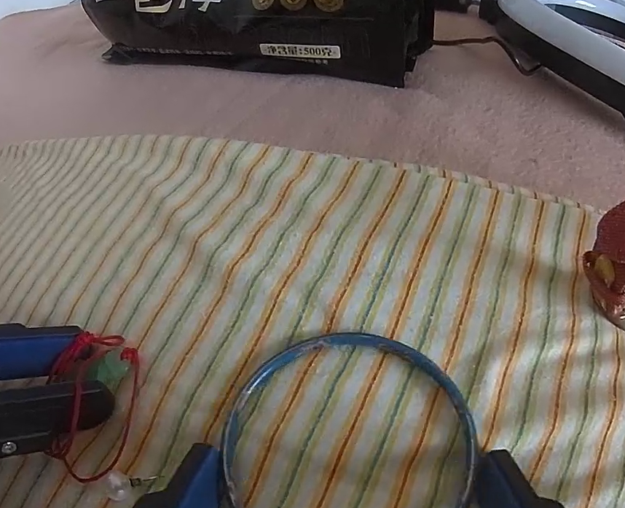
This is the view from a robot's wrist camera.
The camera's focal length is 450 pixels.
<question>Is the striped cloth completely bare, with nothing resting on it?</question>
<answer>No, it isn't bare.</answer>
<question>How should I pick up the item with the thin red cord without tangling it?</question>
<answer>Lift it gently with the cord gathered together so that it doesn't snag on anything nearby.</answer>
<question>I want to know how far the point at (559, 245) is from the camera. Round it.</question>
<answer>about 0.15 metres</answer>
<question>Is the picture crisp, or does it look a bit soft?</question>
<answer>It looks a bit soft, with fine details slightly smeared.</answer>
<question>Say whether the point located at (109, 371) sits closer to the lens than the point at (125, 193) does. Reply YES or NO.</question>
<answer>YES</answer>
